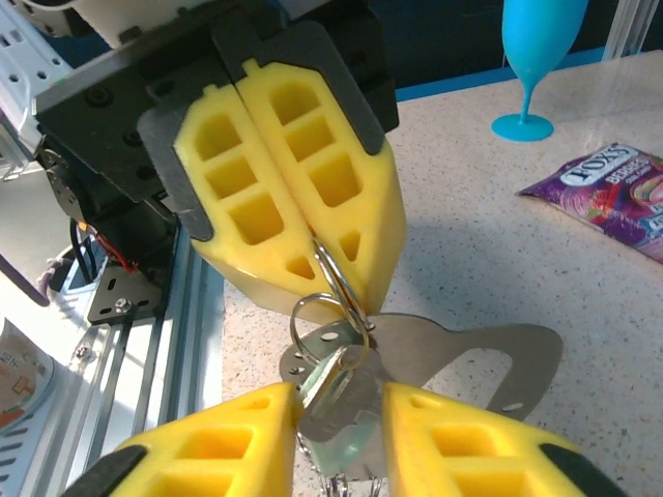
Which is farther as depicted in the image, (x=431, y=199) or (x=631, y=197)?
(x=431, y=199)

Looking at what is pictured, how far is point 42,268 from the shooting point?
1.472 ft

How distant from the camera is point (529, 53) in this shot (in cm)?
44.1

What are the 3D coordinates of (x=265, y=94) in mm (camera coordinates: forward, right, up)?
(100, -17, 39)

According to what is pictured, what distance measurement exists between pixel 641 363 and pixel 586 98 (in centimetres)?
43.4

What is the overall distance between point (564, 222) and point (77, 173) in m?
0.438

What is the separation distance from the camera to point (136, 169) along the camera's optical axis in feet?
0.428

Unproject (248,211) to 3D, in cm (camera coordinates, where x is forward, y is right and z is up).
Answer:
(9.6, -2.0, 1.0)

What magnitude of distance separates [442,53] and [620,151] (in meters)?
0.365

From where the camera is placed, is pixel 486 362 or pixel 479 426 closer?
pixel 479 426

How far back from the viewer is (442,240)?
1.284ft

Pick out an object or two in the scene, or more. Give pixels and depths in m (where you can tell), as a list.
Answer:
- keys [336,388]: 0.091 m
- wire keyring [328,312]

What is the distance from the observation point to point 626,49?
2.240 feet

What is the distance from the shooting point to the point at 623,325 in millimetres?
299

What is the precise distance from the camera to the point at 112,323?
0.367 m

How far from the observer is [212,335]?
0.353 m

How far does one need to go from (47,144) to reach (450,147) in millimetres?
427

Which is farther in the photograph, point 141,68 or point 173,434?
point 141,68
